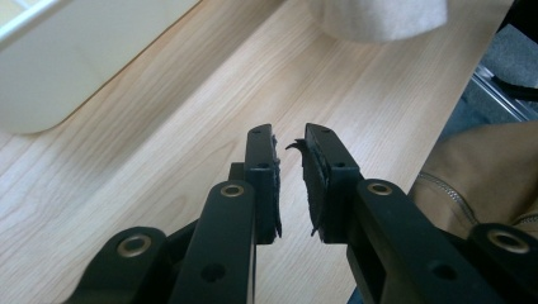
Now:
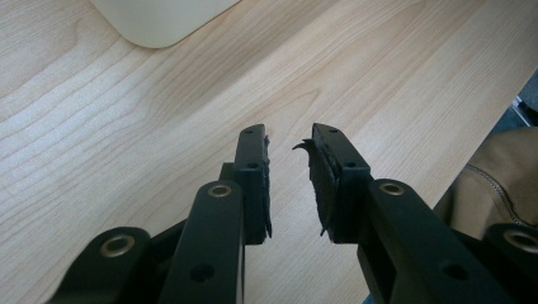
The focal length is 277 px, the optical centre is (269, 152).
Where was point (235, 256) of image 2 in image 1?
on the gripper
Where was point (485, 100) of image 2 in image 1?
[423, 115]
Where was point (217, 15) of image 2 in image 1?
[110, 80]
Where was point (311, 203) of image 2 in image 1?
hidden
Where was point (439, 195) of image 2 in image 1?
hidden
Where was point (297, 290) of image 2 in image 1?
out of view
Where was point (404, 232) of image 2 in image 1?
on the gripper
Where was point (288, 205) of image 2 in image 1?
hidden
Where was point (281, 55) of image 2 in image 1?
[188, 109]
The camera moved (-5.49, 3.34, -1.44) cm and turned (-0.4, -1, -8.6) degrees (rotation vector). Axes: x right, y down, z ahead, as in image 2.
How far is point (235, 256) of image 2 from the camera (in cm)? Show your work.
In image 1: it moves with the camera, so can't triangulate
Estimated depth ≈ 5.5 cm
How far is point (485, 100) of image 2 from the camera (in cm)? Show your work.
In image 1: (423, 115)
Lens distortion: small
With the camera's turn undone = (423, 115) rotated by (0.4, 1, 8.6) degrees = (433, 137)
Disparity in x = 433 - 485 = -52 px
Pixels from centre = 433 - 269 = 164 px
Depth = (focal length · move right - pixels from centre · move ahead) / disparity = (277 · (-5.49) - 164 · (-1.44)) / (-52) = (-1520.73 - (-236.16)) / (-52) = -1284.57 / (-52) = 24.7 cm
